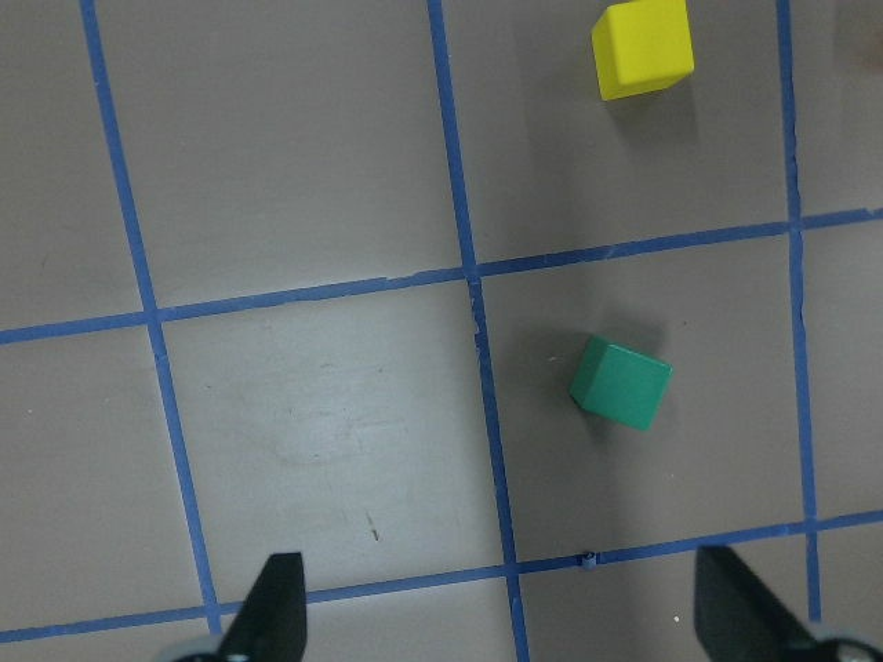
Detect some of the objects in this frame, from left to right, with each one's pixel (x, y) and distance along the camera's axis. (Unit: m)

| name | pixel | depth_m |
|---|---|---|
| green cube | [624, 385] | 0.443 |
| yellow cube | [639, 46] | 0.410 |

